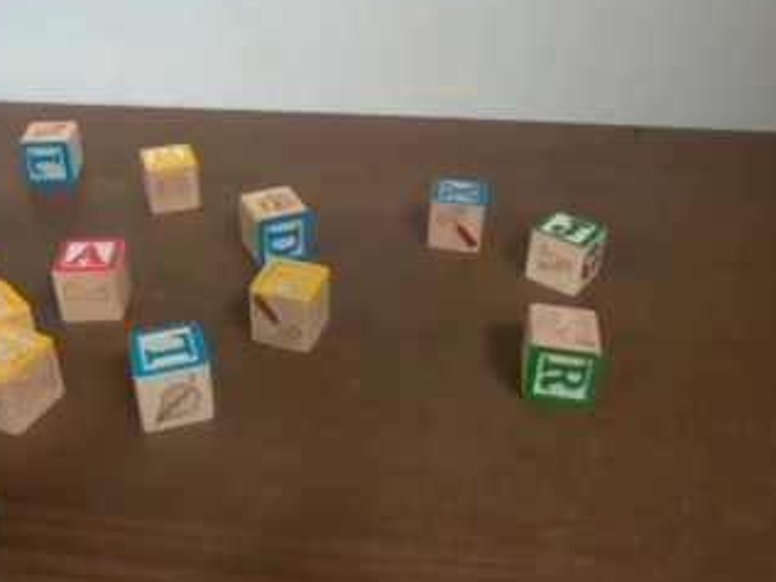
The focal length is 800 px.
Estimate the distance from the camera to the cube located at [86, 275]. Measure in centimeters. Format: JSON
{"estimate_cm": 38.3}
